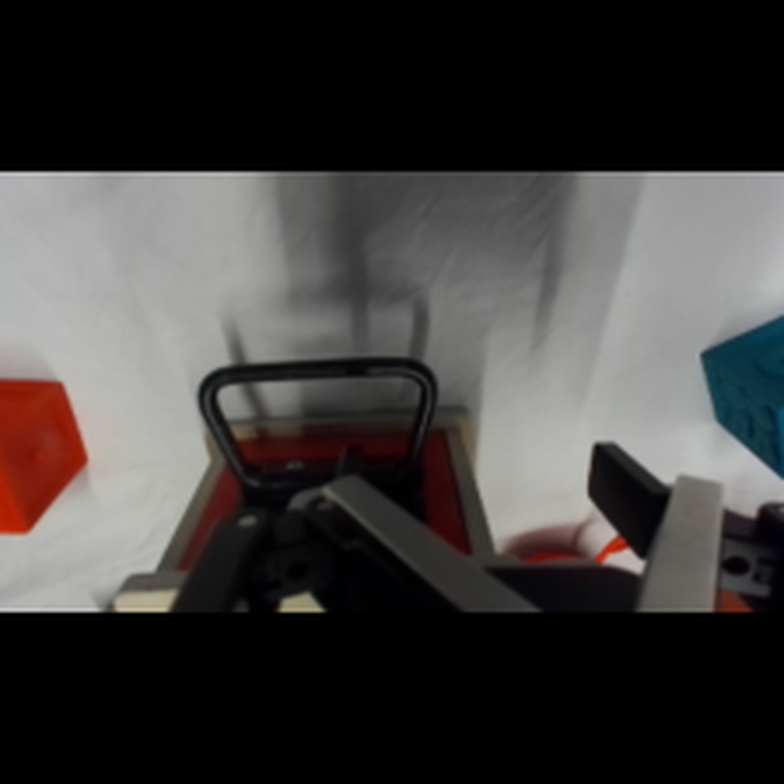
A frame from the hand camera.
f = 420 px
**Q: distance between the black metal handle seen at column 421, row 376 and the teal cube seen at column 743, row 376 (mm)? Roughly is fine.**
172 mm

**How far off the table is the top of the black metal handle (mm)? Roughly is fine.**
57 mm

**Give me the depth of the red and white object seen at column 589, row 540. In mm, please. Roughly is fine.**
313 mm

